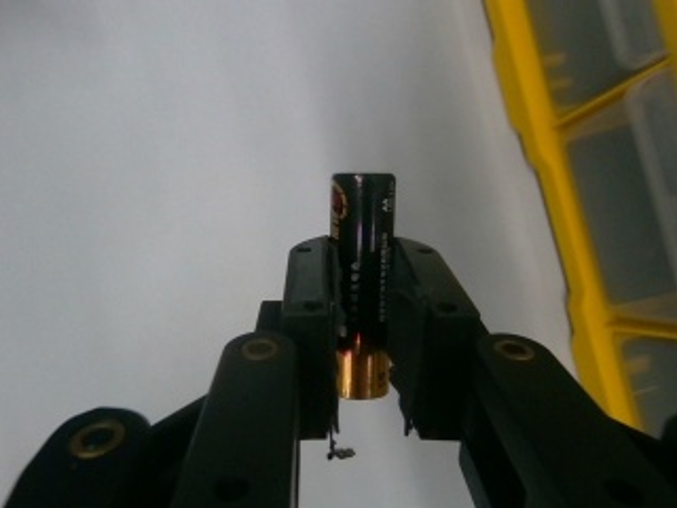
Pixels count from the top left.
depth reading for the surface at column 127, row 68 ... 10.7 in
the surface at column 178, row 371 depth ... 10.4 in
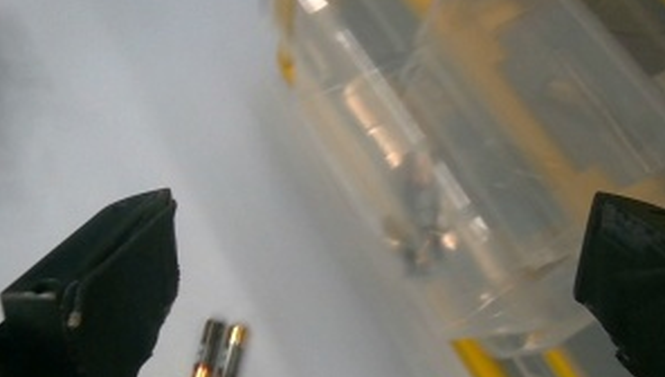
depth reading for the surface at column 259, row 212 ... 16.2 in
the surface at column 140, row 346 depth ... 3.2 in
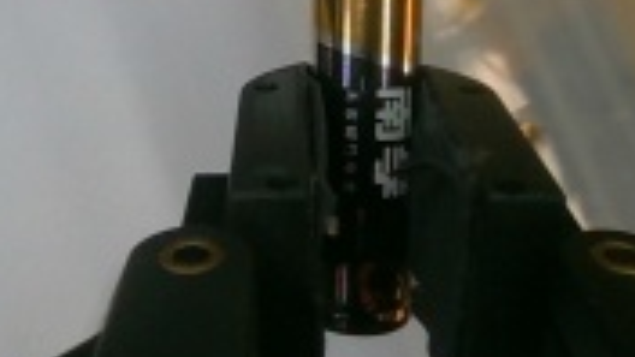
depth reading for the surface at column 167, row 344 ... 2.5 in
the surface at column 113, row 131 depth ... 15.9 in
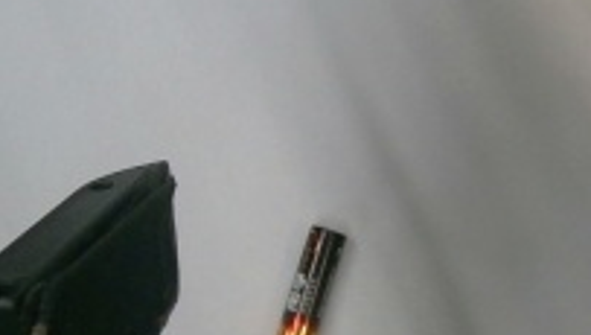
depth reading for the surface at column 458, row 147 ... 9.9 in
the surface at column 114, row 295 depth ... 3.2 in
